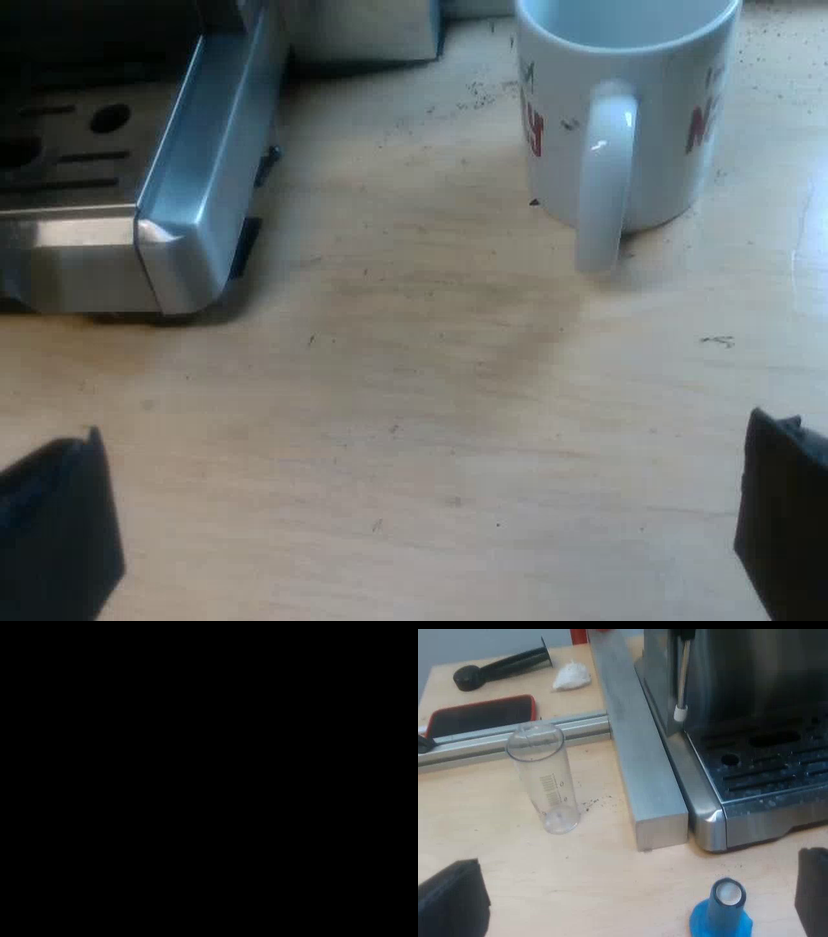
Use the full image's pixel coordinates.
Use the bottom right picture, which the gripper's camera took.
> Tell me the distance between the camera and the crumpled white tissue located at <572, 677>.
It's 59.6 cm away.
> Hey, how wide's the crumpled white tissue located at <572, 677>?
About 5.2 cm.
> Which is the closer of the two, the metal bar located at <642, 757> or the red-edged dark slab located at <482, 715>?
The closer one is the metal bar.
